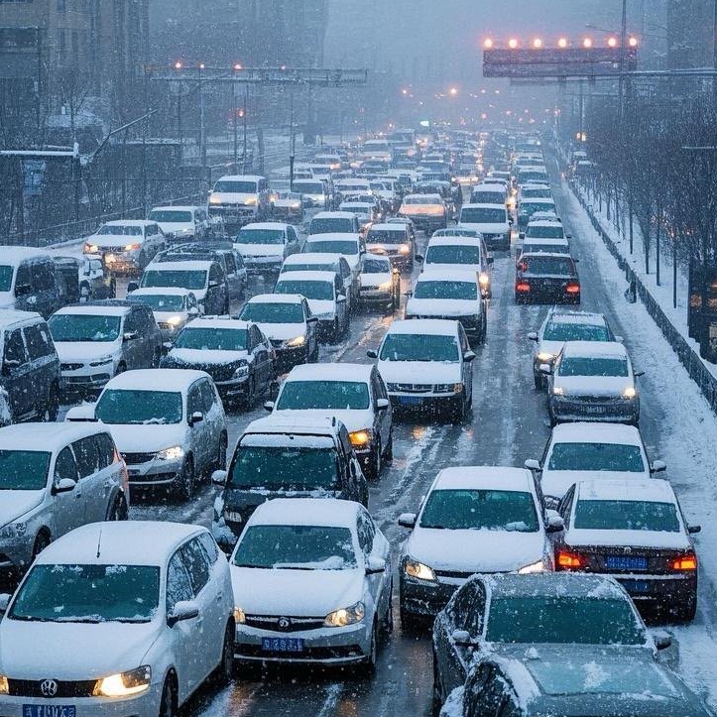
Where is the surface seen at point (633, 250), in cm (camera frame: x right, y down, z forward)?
(1096, -432, 6786)

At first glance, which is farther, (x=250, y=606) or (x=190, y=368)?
(x=190, y=368)

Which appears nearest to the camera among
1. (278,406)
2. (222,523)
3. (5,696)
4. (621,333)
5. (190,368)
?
(5,696)

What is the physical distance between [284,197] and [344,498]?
177ft

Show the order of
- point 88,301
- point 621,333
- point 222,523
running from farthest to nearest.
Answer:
point 621,333 > point 88,301 > point 222,523

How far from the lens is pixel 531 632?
1219cm

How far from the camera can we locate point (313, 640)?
48.7 feet

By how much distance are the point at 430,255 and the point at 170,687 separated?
118 feet

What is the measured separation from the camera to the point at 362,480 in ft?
71.3

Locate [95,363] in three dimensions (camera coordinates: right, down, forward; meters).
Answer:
(-4.92, 0.09, 31.47)

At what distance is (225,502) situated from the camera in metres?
20.3

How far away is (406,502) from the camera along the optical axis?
23752mm

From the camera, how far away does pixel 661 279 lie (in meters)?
57.6

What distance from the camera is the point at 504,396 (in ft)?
112

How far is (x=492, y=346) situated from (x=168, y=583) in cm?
2816

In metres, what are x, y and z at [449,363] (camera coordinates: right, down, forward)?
(1.68, 0.09, 31.23)

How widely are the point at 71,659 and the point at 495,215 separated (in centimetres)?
5247

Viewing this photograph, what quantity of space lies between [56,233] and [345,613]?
55014 millimetres

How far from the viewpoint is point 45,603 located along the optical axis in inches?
524

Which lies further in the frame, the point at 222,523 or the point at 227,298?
the point at 227,298

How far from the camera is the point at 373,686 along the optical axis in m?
15.0

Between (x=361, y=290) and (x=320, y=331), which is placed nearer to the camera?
(x=320, y=331)

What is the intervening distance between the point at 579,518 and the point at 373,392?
8.05 meters
